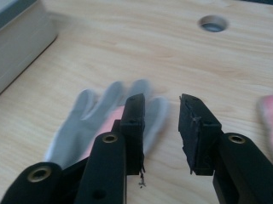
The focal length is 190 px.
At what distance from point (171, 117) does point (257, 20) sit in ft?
0.815

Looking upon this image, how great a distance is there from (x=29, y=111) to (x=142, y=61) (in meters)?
0.177

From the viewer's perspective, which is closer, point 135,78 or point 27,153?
point 27,153

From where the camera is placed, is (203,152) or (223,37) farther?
(223,37)

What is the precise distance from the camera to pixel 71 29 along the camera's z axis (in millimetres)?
356

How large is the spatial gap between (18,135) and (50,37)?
179 mm

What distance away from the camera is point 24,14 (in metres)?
0.271

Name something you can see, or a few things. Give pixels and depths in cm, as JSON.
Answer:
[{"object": "grey-fingered glove", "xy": [87, 123], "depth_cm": 20.7}]

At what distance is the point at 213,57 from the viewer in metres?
0.278

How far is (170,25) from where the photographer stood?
1.086 ft

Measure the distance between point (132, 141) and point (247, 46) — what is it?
29.0 centimetres

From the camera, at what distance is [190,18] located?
0.336 m

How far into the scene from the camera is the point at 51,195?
0.170 ft

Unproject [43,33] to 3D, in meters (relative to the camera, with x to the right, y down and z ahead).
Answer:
(-0.154, -0.115, 0.314)

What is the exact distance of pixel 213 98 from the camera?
0.239 metres

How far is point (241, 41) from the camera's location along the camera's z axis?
290 mm

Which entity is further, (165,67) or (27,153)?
(165,67)

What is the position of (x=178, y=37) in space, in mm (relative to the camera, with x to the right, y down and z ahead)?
(71, -111, 312)
